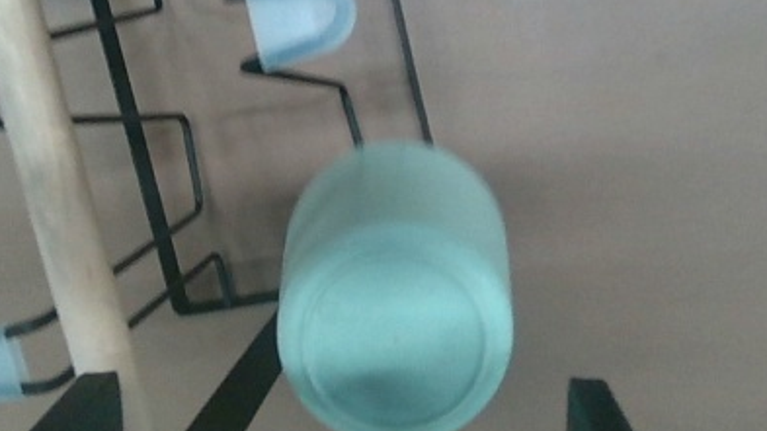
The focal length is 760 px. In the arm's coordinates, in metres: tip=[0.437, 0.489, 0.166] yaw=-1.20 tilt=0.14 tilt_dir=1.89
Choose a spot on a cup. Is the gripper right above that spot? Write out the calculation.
Cup: pixel (397, 303)
Where the gripper would land: (363, 366)
Gap right in the picture ≈ 0.008 m
Gap up in the picture ≈ 0.016 m
Picture right, in the arm's axes = (cos(yaw), sin(yaw)) = (cos(-1.20), sin(-1.20)) = (0.362, -0.932)
Picture up, in the arm's axes = (-sin(yaw), cos(yaw)) = (0.932, 0.362)
Move = gap right × picture right + gap up × picture up = 0.008 × (0.362, -0.932) + 0.016 × (0.932, 0.362) = (0.018, -0.002) m
New position = tip + move = (0.437, 0.489) + (0.018, -0.002) = (0.455, 0.487) m
Length of the move = √(0.018² + (-0.002)²) = 0.018 m
Lined up (within 0.02 m)? 0.018 < 0.02, so yes
